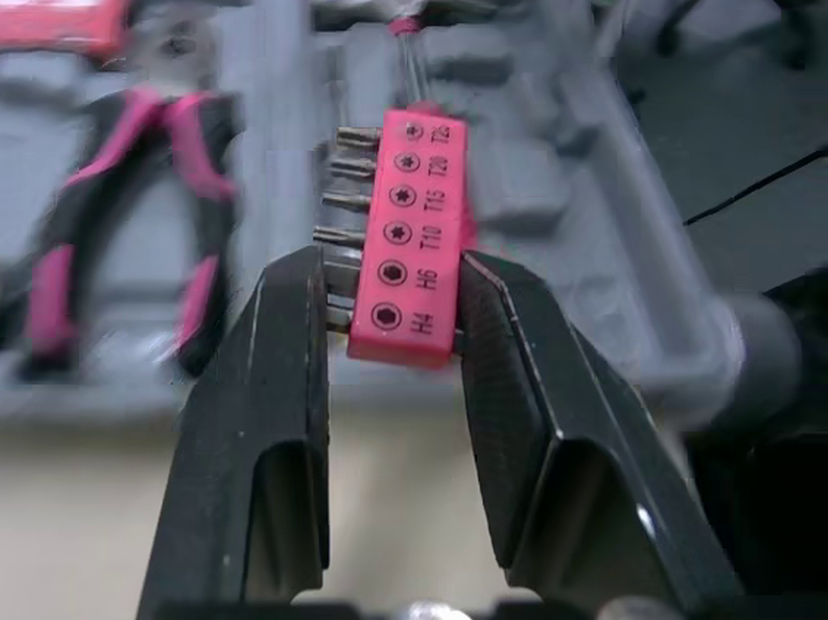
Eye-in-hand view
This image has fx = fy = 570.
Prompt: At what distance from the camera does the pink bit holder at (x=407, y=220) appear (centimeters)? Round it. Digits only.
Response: 10

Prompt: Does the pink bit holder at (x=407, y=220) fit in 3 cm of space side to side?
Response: yes

